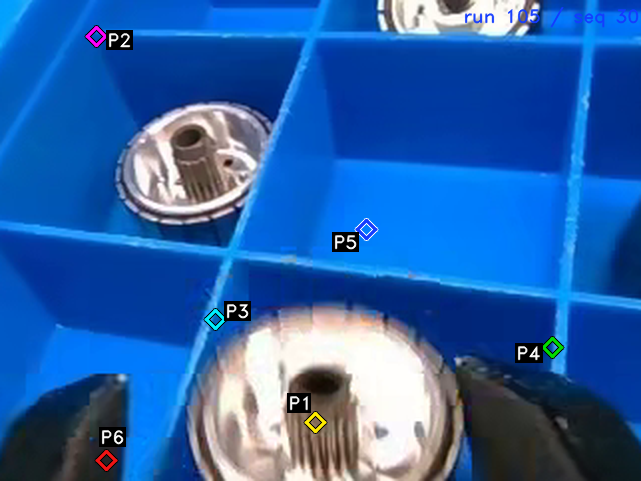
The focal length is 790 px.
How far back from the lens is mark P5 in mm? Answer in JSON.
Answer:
{"value_mm": 186}
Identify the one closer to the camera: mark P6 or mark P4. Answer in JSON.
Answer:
{"value": "mark P6"}
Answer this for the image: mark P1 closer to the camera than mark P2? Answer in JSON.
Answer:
{"value": true}
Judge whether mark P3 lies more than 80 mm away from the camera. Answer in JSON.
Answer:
{"value": true}
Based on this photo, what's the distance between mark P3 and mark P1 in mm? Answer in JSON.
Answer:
{"value_mm": 29}
